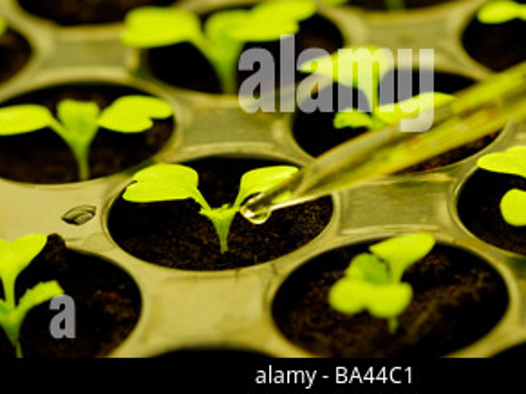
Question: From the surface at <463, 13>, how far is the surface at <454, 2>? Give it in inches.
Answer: 0.2

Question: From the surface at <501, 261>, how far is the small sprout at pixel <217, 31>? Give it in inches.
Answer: 3.3

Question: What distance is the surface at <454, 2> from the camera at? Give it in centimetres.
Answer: 35.3

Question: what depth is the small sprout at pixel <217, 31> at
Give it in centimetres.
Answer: 33.0

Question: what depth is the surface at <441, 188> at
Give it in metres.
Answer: 0.297

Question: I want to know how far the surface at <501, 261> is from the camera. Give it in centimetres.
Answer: 28.0

